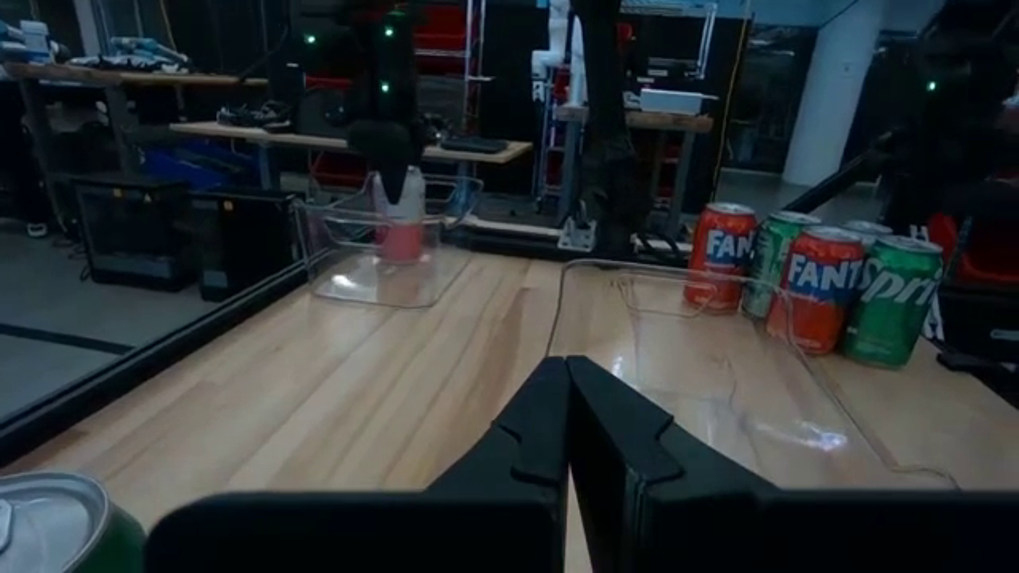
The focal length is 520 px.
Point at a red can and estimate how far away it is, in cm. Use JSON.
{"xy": [825, 257], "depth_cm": 49.1}
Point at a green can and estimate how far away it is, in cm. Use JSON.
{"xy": [900, 279], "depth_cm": 47.7}
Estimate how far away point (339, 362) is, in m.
0.459
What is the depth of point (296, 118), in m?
2.770
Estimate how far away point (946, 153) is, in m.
0.621
